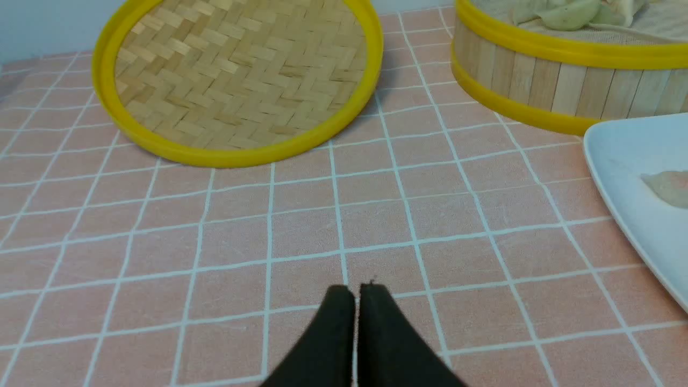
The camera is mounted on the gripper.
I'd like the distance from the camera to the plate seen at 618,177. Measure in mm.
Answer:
338 mm
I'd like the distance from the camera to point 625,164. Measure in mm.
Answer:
347 mm
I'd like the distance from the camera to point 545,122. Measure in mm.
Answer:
396 mm
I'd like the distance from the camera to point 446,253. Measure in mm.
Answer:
307 mm
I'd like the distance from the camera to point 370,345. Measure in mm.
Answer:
89 mm
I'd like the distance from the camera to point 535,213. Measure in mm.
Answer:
331 mm
